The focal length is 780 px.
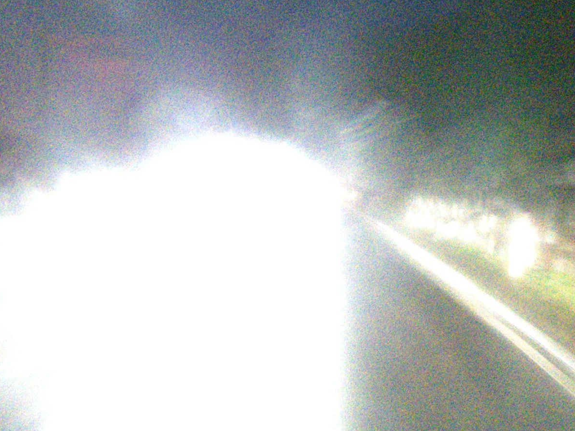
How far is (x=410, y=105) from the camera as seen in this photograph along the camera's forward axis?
6167 cm

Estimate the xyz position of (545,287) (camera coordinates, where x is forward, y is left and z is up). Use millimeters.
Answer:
(9860, -3315, -893)

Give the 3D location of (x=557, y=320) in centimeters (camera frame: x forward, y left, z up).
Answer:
(803, -283, -105)

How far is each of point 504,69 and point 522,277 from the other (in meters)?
20.2

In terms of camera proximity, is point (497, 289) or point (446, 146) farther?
point (446, 146)

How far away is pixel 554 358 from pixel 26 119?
29418 mm

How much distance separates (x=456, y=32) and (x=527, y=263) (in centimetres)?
4677

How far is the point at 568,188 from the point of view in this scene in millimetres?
10988

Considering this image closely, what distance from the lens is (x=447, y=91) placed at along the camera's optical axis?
4823 cm

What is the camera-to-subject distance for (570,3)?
22501mm

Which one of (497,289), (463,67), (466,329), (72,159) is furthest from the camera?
(463,67)

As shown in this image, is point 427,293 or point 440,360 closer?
point 440,360

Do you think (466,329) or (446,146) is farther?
(446,146)

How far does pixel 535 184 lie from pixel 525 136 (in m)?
1.53

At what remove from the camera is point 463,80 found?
47.2 m

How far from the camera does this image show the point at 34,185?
18908mm

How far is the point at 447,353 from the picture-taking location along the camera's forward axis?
7171 mm

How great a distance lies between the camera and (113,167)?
25.6 meters

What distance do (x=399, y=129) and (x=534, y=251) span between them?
2282 inches

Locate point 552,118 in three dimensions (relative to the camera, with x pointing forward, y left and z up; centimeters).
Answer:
(1215, -424, 148)

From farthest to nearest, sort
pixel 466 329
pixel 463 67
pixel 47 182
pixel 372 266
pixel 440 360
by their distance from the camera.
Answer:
pixel 463 67 > pixel 47 182 > pixel 372 266 > pixel 466 329 > pixel 440 360

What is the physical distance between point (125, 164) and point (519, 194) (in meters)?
18.0

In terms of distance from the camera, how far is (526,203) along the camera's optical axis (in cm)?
1139
